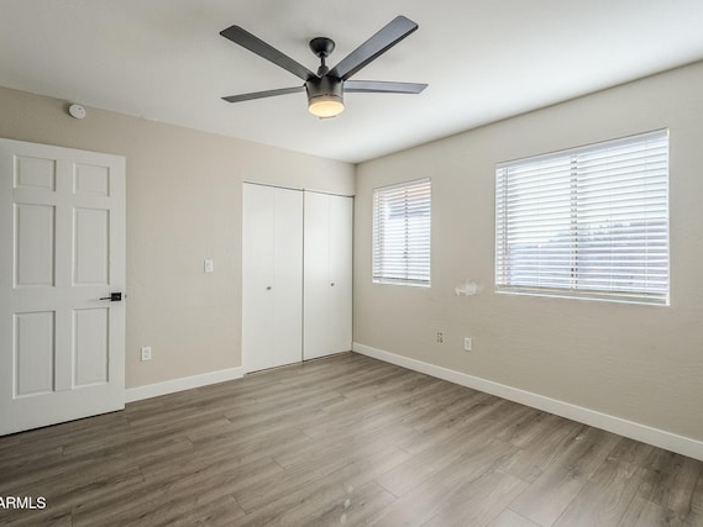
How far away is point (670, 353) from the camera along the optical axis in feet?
8.01

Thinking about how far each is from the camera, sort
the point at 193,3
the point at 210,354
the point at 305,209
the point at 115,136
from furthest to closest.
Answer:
the point at 305,209 → the point at 210,354 → the point at 115,136 → the point at 193,3

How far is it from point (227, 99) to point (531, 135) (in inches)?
98.7

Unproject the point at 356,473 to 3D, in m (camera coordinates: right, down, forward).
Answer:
(0.03, 1.28, 2.19)

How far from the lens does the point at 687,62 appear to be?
2.33 m

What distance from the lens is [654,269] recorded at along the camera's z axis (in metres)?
2.52

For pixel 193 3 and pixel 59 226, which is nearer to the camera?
pixel 193 3

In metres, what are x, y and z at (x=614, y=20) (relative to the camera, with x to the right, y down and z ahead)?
(1.41, -1.30, 1.92)

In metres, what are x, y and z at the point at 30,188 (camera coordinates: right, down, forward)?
(-2.41, -0.57, 2.71)

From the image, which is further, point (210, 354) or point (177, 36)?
point (210, 354)

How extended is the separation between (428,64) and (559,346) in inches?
94.8

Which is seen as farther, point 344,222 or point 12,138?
point 344,222

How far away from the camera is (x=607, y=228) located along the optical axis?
8.95 ft

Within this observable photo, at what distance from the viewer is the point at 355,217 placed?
4977 millimetres

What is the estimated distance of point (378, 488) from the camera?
2.05m

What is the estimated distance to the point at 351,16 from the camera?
6.29 ft

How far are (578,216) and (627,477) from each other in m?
1.81

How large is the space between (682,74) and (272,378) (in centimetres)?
423

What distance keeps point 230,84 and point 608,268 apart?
10.3 feet

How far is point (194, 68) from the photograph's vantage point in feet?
8.04

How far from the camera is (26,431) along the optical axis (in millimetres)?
2693

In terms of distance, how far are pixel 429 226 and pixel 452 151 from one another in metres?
0.83

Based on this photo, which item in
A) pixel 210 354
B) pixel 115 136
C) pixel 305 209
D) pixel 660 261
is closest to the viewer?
pixel 660 261
